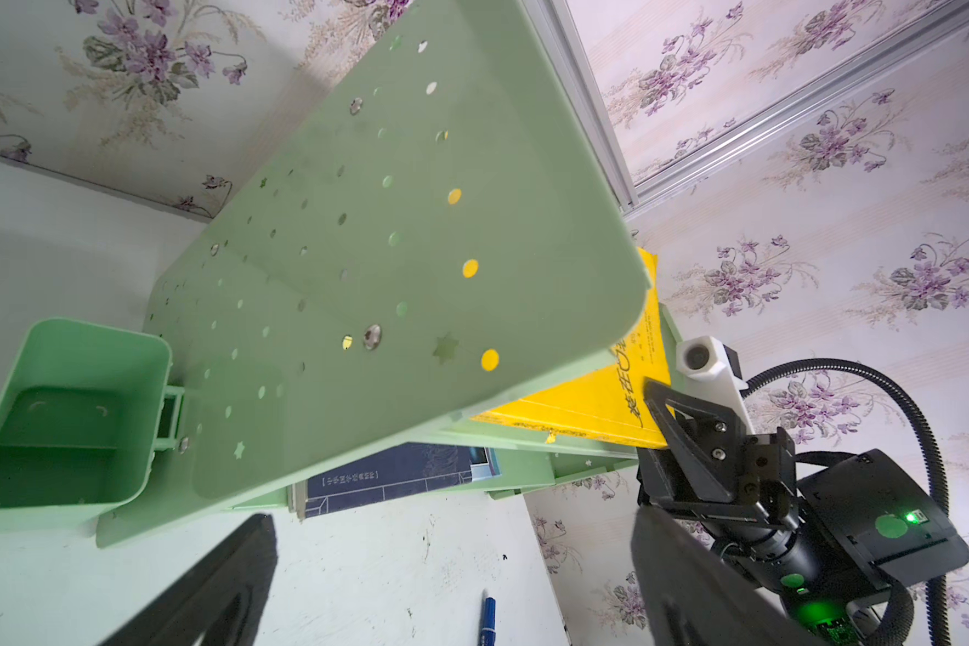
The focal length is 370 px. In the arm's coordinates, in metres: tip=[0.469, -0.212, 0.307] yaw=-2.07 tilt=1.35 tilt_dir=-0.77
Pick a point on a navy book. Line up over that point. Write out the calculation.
Navy book: at (389, 477)
Spot straight below the gripper: (87, 635)
Error right in the image ≈ 0.109 m
Error up in the image ≈ 0.089 m
Image right, in the arm's axes = (cos(yaw), sin(yaw)) = (cos(-2.07), sin(-2.07)) = (-0.479, -0.878)
Image up, in the arm's axes = (-sin(yaw), cos(yaw)) = (0.878, -0.479)
Move = error right · image right + error up · image up = 0.109 · (-0.479, -0.878) + 0.089 · (0.878, -0.479) = (0.026, -0.138) m
Target = tip + move = (0.469, -0.212) + (0.026, -0.138) = (0.495, -0.350) m
Length of the move = √(0.026² + (-0.138)²) = 0.140 m
Lined up before moving (within 0.02 m)? 0.140 ≥ 0.02, so no
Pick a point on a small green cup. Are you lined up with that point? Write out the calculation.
Small green cup: at (69, 423)
Spot straight below the gripper: (87, 635)
Error right in the image ≈ -0.071 m
Error up in the image ≈ 0.100 m
Image right, in the arm's axes = (cos(yaw), sin(yaw)) = (cos(-2.07), sin(-2.07)) = (-0.479, -0.878)
Image up, in the arm's axes = (-sin(yaw), cos(yaw)) = (0.878, -0.479)
Move = error right · image right + error up · image up = -0.071 · (-0.479, -0.878) + 0.100 · (0.878, -0.479) = (0.122, 0.014) m
Target = tip + move = (0.469, -0.212) + (0.122, 0.014) = (0.591, -0.198) m
Length of the move = √(0.122² + 0.014²) = 0.123 m
Lined up (within 0.02 m)? 0.123 ≥ 0.02, so no
